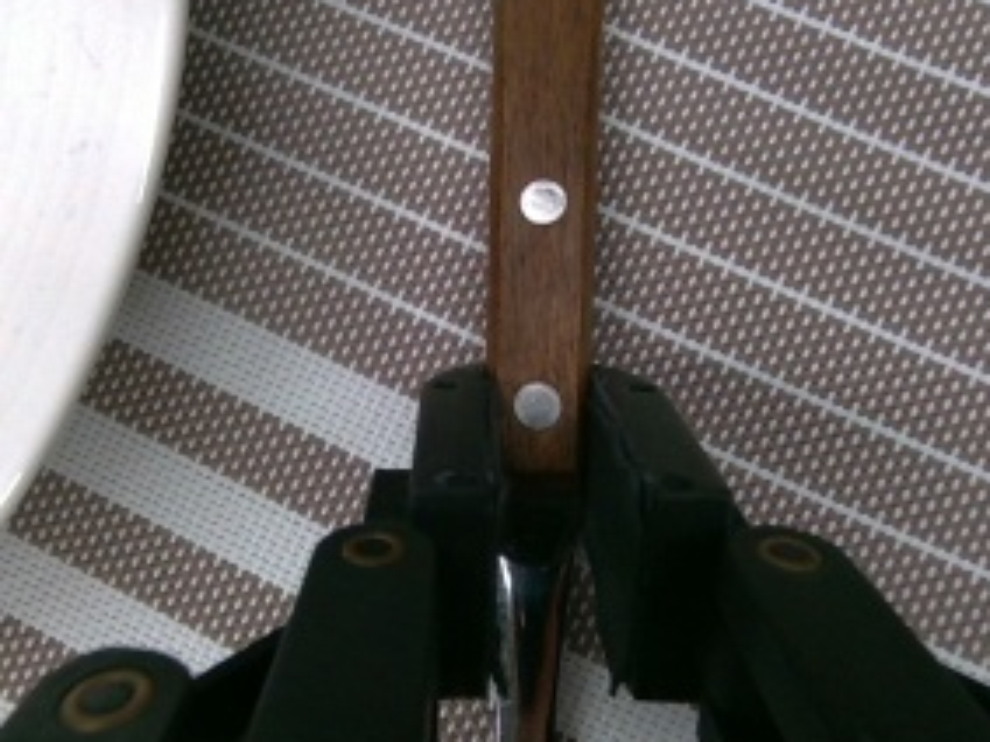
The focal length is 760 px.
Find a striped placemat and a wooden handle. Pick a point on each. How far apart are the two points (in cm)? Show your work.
Striped placemat: at (900, 131), depth ≈ 11.3 cm
Wooden handle: at (568, 54), depth ≈ 8.4 cm
Gap in the image plane ≈ 5.4 cm
Depth gap = 11.3 - 8.4 = 2.9 cm
Distance = sqrt(gap in the image plane^2 + depth gap^2) = sqrt(5.4^2 + 2.9^2) = 6.1 cm
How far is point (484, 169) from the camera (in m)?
0.117
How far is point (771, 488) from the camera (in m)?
0.111
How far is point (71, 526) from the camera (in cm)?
11.8
